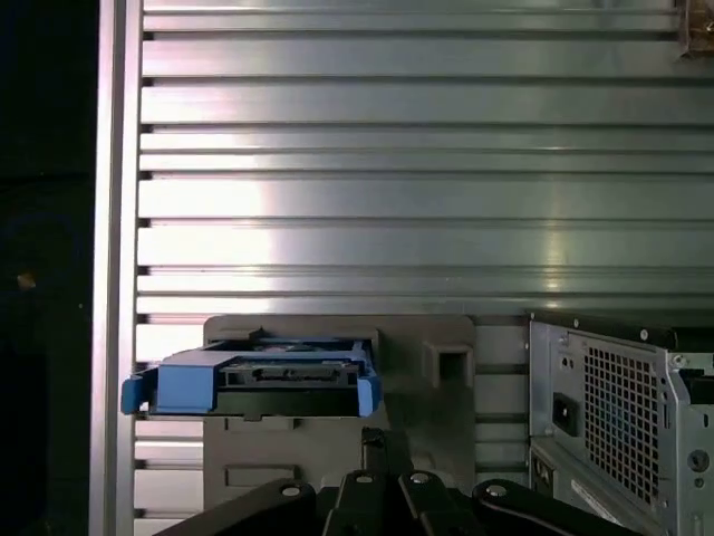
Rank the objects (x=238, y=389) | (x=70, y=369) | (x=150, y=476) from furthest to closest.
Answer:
(x=70, y=369) > (x=150, y=476) > (x=238, y=389)

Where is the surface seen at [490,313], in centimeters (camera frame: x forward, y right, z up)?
(36.1, 10.9, -3.3)

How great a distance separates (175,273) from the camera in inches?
14.37

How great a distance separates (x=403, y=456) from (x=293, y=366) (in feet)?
0.294

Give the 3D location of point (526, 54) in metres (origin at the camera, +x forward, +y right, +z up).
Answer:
(0.367, 0.141, 0.184)

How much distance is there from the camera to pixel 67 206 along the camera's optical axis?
1.171 m

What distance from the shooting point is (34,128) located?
1179 millimetres

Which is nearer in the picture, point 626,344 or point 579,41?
point 626,344

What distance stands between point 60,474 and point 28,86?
1040 millimetres

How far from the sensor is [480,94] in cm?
36.7

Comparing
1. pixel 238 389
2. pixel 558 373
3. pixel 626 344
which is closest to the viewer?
pixel 238 389

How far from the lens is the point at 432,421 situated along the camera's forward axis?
0.353 meters

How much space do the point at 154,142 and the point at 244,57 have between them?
0.104m

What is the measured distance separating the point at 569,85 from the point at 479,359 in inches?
9.47

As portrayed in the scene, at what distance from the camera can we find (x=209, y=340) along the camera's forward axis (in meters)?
0.353

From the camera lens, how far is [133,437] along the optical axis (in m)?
0.361

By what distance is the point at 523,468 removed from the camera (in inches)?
14.01

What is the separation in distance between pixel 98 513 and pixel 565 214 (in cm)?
45.4

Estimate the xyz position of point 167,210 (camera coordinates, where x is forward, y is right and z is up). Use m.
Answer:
(0.366, -0.158, 0.052)

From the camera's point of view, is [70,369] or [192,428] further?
[70,369]

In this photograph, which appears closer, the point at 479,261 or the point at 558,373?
the point at 558,373

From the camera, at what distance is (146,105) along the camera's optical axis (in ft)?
1.209

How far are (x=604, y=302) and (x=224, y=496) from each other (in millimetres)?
343
